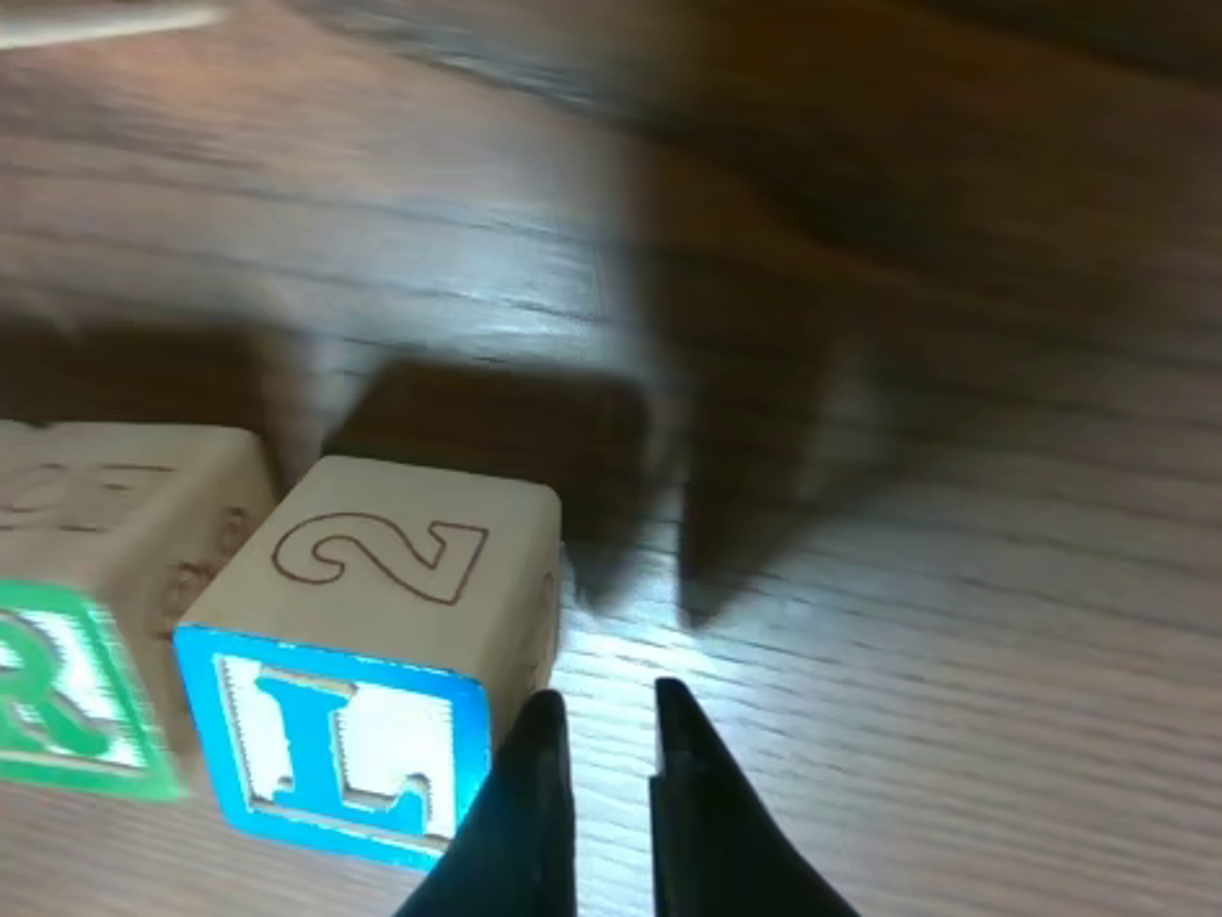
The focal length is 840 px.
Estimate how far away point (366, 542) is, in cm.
8.8
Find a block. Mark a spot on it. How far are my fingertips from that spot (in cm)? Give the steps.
Where the fingertips would meet: at (583, 755), depth ≈ 9.5 cm
Block: at (366, 641), depth ≈ 7.8 cm
Ahead = object depth − fingertip depth = 7.8 − 9.5 = -1.7 cm
Right of the fingertips ≈ -2.0 cm
Down from the fingertips ≈ -1.7 cm
Straight-line distance = √(ahead² + right² + down²) = √((-1.7)² + (-2.0)² + (-1.7)²) = 3.1 cm
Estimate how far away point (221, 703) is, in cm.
8.3
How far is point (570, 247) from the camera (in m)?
0.082
